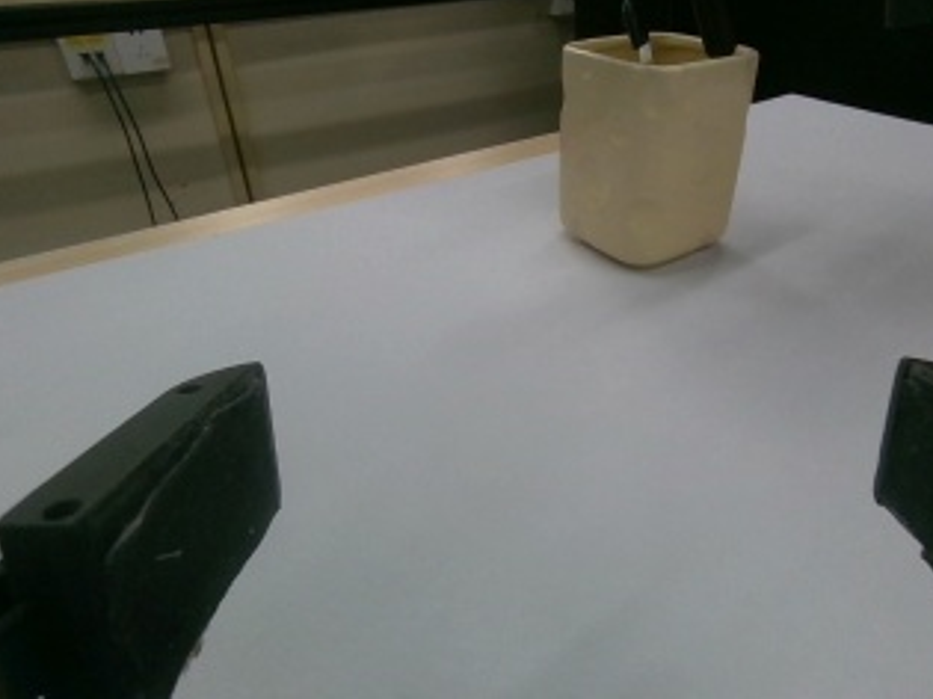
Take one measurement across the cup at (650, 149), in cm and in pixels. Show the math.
Real span ~ 9.8 cm
Edges: (560, 145), (740, 153)
Span in pixels = sqrt((740 - 560)**2 + (153 - 145)**2) = 180 px
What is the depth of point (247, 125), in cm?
141.6
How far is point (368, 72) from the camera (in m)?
1.532
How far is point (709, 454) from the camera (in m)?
0.241
